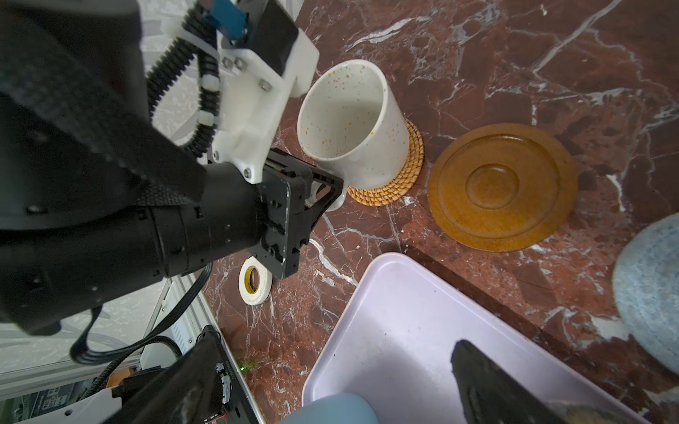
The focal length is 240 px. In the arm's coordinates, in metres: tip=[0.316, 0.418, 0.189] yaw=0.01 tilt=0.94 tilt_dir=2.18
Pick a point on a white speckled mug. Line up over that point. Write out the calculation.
White speckled mug: pixel (345, 94)
Where the gripper would land: (438, 310)
Offset right in the picture ≈ -0.045 m
Offset up in the picture ≈ 0.195 m
Picture right, in the arm's axes = (cos(yaw), sin(yaw)) = (cos(0.01), sin(0.01)) = (1.000, 0.010)
Picture up, in the arm's axes = (-sin(yaw), cos(yaw)) = (-0.010, 1.000)
Move = offset right · picture right + offset up · picture up = -0.045 · (1.000, 0.010) + 0.195 · (-0.010, 1.000) = (-0.047, 0.195) m
Target = tip + move = (0.316, 0.418) + (-0.047, 0.195) = (0.269, 0.613) m
Distance to move = √((-0.047)² + 0.195²) = 0.201 m
Lined up to begin with (within 0.02 m)? 0.201 ≥ 0.02, so no
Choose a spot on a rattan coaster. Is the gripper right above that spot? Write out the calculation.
Rattan coaster: pixel (385, 195)
Where the gripper would land: (438, 310)
Offset right in the picture ≈ -0.043 m
Offset up in the picture ≈ 0.116 m
Picture right, in the arm's axes = (cos(yaw), sin(yaw)) = (cos(0.01), sin(0.01)) = (1.000, 0.010)
Picture up, in the arm's axes = (-sin(yaw), cos(yaw)) = (-0.010, 1.000)
Move = offset right · picture right + offset up · picture up = -0.043 · (1.000, 0.010) + 0.116 · (-0.010, 1.000) = (-0.044, 0.116) m
Target = tip + move = (0.316, 0.418) + (-0.044, 0.116) = (0.272, 0.534) m
Distance to move = √((-0.044)² + 0.116²) = 0.124 m
Lined up (within 0.02 m)? 0.124 ≥ 0.02, so no
